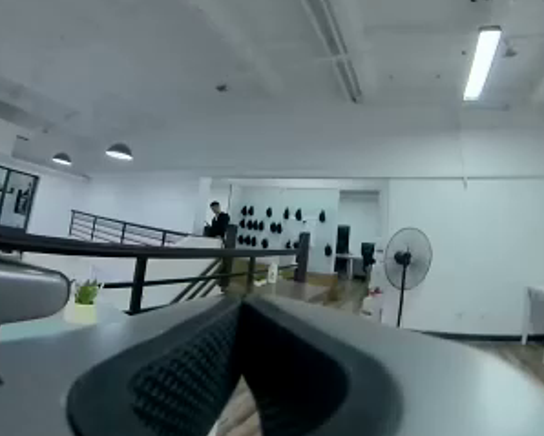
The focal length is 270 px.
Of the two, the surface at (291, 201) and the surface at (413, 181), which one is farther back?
surface at (291, 201)
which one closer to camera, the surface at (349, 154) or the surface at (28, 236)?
surface at (28, 236)
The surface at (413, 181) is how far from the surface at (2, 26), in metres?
6.04
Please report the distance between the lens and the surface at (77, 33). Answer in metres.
2.56
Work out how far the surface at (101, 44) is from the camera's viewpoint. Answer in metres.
2.83
